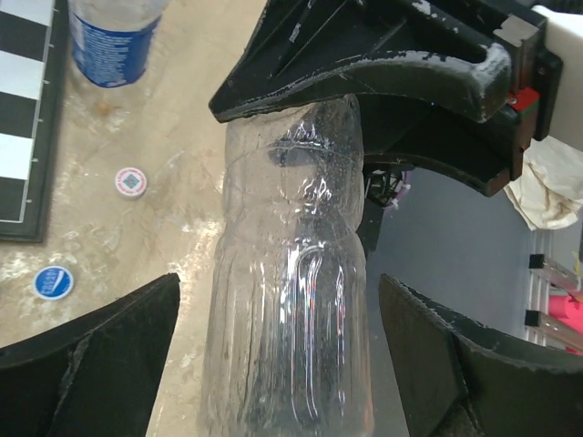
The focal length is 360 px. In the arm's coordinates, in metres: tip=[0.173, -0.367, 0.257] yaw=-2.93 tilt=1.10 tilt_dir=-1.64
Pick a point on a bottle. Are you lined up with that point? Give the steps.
Bottle: pixel (286, 373)
Spot straight below the gripper: (277, 279)
Error right in the image ≈ -0.014 m (measured in the arm's xy plane; from this camera angle, the point appears right of the landing spot)
Error up in the image ≈ -0.029 m
Image right, in the arm's axes = (cos(yaw), sin(yaw)) = (cos(-2.93), sin(-2.93)) = (-0.978, -0.210)
Image up, in the arm's axes = (-sin(yaw), cos(yaw)) = (0.210, -0.978)
Move = error right × image right + error up × image up = -0.014 × (-0.978, -0.210) + (-0.029) × (0.210, -0.978) = (0.008, 0.031) m
Target = tip + move = (0.173, -0.367) + (0.008, 0.031) = (0.181, -0.336) m
Distance to move = √(0.008² + 0.031²) = 0.032 m
Lined up (within 0.02 m)? 0.032 ≥ 0.02, so no
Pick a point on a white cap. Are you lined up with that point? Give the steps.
White cap: pixel (130, 179)
Spot straight below the gripper: (277, 279)
Error right in the image ≈ -0.046 m
Error up in the image ≈ 0.100 m
Image right, in the arm's axes = (cos(yaw), sin(yaw)) = (cos(-2.93), sin(-2.93)) = (-0.978, -0.210)
Image up, in the arm's axes = (-sin(yaw), cos(yaw)) = (0.210, -0.978)
Move = error right × image right + error up × image up = -0.046 × (-0.978, -0.210) + 0.100 × (0.210, -0.978) = (0.066, -0.088) m
Target = tip + move = (0.173, -0.367) + (0.066, -0.088) = (0.239, -0.455) m
Distance to move = √(0.066² + (-0.088)²) = 0.110 m
Lined up (within 0.02 m)? 0.110 ≥ 0.02, so no
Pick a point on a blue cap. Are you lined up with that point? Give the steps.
Blue cap: pixel (53, 281)
Spot straight below the gripper: (277, 279)
Error right in the image ≈ -0.098 m
Error up in the image ≈ 0.003 m
Image right, in the arm's axes = (cos(yaw), sin(yaw)) = (cos(-2.93), sin(-2.93)) = (-0.978, -0.210)
Image up, in the arm's axes = (-sin(yaw), cos(yaw)) = (0.210, -0.978)
Move = error right × image right + error up × image up = -0.098 × (-0.978, -0.210) + 0.003 × (0.210, -0.978) = (0.096, 0.018) m
Target = tip + move = (0.173, -0.367) + (0.096, 0.018) = (0.269, -0.349) m
Distance to move = √(0.096² + 0.018²) = 0.098 m
Lined up (within 0.02 m)? 0.098 ≥ 0.02, so no
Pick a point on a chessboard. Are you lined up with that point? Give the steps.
Chessboard: pixel (33, 25)
Spot straight below the gripper: (277, 279)
Error right in the image ≈ -0.135 m
Error up in the image ≈ 0.222 m
Image right, in the arm's axes = (cos(yaw), sin(yaw)) = (cos(-2.93), sin(-2.93)) = (-0.978, -0.210)
Image up, in the arm's axes = (-sin(yaw), cos(yaw)) = (0.210, -0.978)
Move = error right × image right + error up × image up = -0.135 × (-0.978, -0.210) + 0.222 × (0.210, -0.978) = (0.179, -0.189) m
Target = tip + move = (0.173, -0.367) + (0.179, -0.189) = (0.352, -0.556) m
Distance to move = √(0.179² + (-0.189)²) = 0.260 m
Lined up (within 0.02 m)? 0.260 ≥ 0.02, so no
